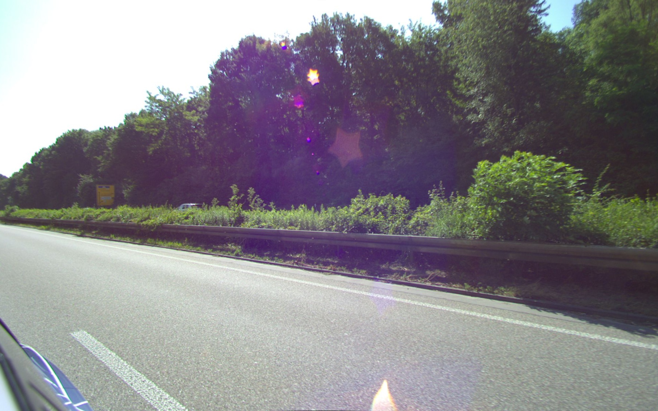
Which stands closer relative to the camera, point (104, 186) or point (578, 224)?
point (578, 224)

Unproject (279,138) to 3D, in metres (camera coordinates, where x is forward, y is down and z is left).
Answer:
(43.17, -8.11, 5.64)

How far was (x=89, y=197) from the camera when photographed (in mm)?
72910

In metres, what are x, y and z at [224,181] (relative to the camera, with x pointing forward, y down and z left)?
(41.94, -2.77, 12.14)

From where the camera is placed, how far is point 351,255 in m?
8.80

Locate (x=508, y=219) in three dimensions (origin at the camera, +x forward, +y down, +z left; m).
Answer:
(5.69, 0.25, -3.07)

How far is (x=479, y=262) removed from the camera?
615 centimetres

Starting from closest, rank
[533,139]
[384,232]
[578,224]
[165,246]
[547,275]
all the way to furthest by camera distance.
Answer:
[578,224] → [547,275] → [384,232] → [165,246] → [533,139]

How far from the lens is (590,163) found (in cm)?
1815

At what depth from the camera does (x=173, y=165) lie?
5647 centimetres

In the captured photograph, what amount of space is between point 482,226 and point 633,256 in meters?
2.16

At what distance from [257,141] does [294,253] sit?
30714 mm

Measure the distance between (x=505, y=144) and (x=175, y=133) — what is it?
4920cm

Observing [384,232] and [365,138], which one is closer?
[384,232]

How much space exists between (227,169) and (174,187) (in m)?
9.80

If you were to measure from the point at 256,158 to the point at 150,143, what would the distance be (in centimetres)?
3209

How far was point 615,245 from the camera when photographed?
4900 mm

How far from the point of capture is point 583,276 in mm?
5743

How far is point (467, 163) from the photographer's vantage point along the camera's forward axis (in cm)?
2286

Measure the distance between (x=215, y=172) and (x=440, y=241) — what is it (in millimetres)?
45209

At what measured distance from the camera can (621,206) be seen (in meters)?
5.63

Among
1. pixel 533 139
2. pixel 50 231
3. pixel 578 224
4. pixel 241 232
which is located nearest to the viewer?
pixel 578 224

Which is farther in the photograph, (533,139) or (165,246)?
(533,139)
